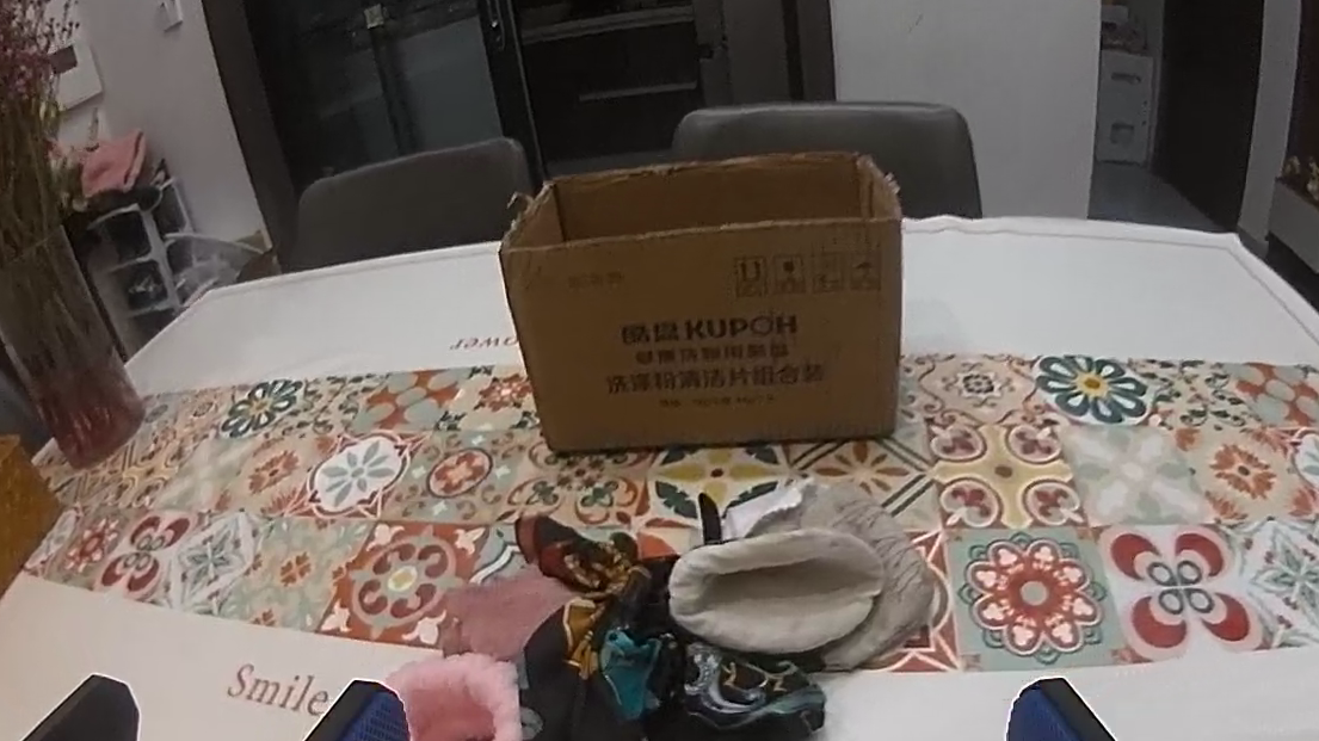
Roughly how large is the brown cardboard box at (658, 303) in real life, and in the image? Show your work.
Physical size ≈ 22.7 cm
Edge pixels: (511, 310), (900, 292)
Size in pixels = √((900 − 511)² + (310 − 292)²) = 389 px
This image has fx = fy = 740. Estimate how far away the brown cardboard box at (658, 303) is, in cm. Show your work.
Distance = focal length × physical size / size in pixels = 740 × 22.7 / 389 = 43.2 cm
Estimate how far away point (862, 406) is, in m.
0.45
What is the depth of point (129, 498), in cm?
53.1
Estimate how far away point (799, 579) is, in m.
0.33
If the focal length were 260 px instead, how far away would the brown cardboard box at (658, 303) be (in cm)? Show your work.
Distance = focal length × physical size / size in pixels = 260 × 22.7 / 389 = 15.2 cm
